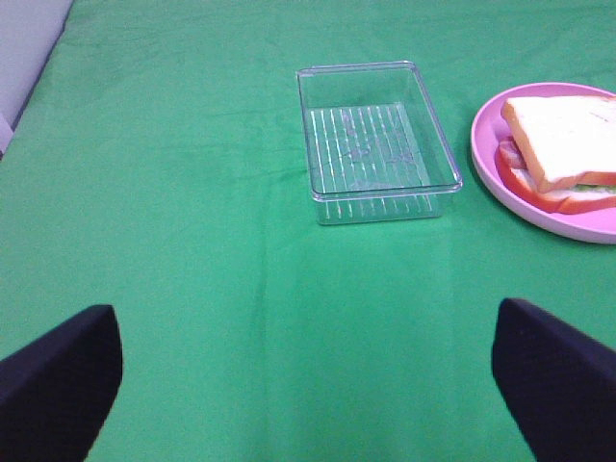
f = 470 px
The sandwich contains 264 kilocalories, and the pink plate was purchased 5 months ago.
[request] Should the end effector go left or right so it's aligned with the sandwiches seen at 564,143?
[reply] Right.
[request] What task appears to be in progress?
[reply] The gripper appears to be about to move the sandwich between the pink plate and the clear container, although the photo does not confirm this.
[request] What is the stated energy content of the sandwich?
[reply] The stated energy content of the sandwich is 264 kilocalories.
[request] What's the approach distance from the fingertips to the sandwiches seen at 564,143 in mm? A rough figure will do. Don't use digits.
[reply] Three hundred forty-three millimetres.
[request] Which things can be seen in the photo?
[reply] A clear container, a pink plate, a sandwich, a green surface and dark gripper fingers.
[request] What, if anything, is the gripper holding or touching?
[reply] Nothing.
